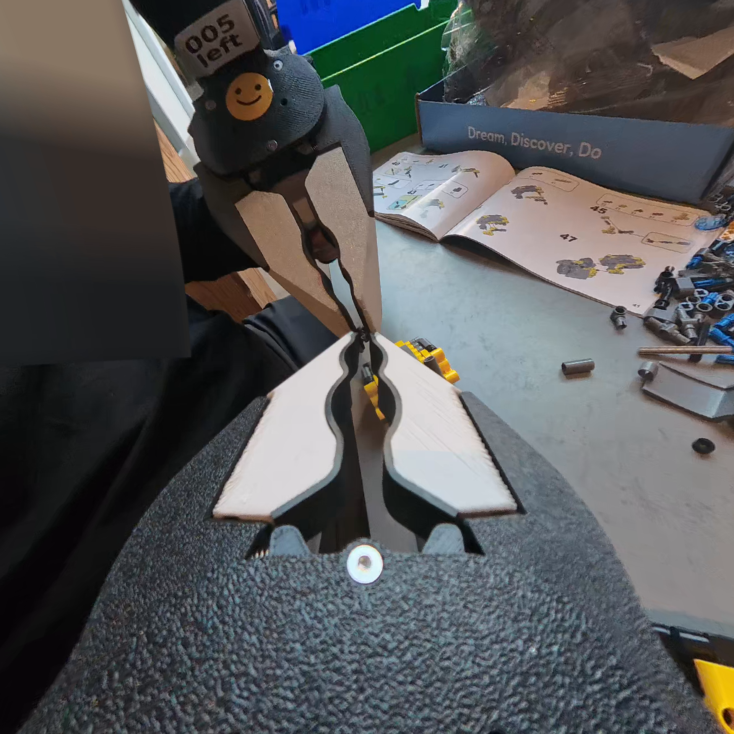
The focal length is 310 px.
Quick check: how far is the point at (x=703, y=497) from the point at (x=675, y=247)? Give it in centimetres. 18.8
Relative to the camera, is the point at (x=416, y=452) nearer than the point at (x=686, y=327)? yes
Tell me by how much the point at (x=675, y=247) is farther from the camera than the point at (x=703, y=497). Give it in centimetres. 8.3
